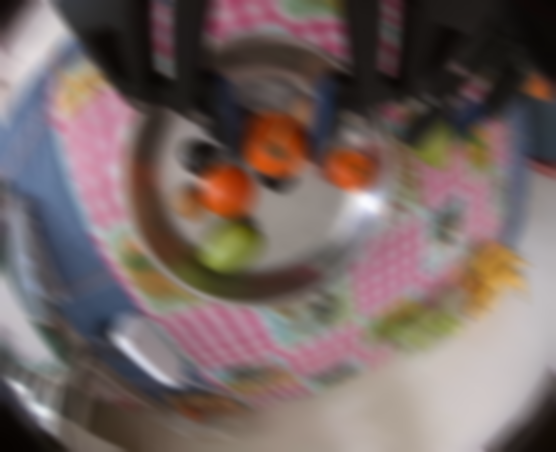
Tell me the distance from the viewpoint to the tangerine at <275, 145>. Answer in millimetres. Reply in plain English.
The camera sees the tangerine at <275, 145> at a depth of 103 millimetres.
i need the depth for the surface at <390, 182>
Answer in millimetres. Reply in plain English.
The range from the camera to the surface at <390, 182> is 175 millimetres.
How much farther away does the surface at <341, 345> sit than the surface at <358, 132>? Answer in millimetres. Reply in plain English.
Compared with the surface at <358, 132>, the surface at <341, 345> is farther from the lens by 102 millimetres.
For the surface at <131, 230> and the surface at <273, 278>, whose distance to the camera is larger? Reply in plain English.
In terms of distance to the camera, between the surface at <131, 230> and the surface at <273, 278> the larger belongs to the surface at <273, 278>.
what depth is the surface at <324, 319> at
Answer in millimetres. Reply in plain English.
The depth at the surface at <324, 319> is 253 millimetres.
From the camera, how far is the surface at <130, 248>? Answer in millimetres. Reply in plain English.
In camera coordinates, the surface at <130, 248> has a depth of 175 millimetres.
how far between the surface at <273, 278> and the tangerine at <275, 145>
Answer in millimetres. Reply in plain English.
The straight-line distance between the surface at <273, 278> and the tangerine at <275, 145> is 139 millimetres.
